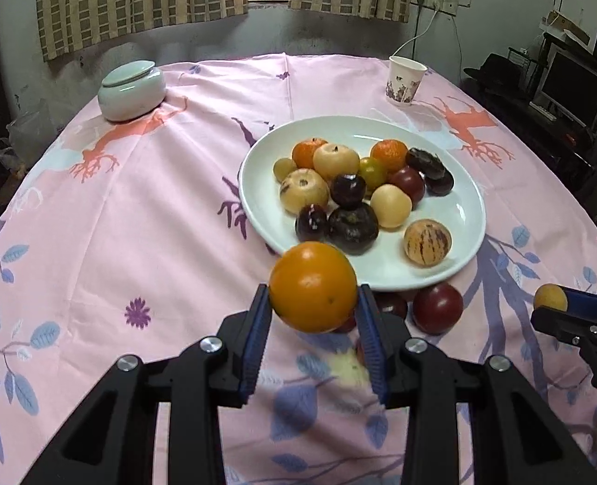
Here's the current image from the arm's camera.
The distance from the camera to the surface at (x=340, y=57) is 60.6 centimeters.
The depth of the surface at (x=97, y=149) is 35.4 centimeters.
The z-distance from the camera to the surface at (x=347, y=345) is 19.8 centimeters.
The z-distance from the camera to the surface at (x=107, y=90) is 36.3 centimeters.
